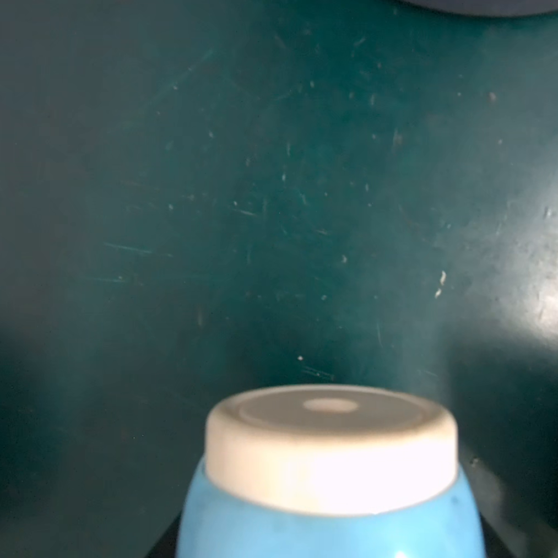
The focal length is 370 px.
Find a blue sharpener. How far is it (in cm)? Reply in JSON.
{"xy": [330, 546], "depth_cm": 5.7}
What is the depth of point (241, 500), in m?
0.063
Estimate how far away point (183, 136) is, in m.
0.125
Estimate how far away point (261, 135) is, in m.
0.124
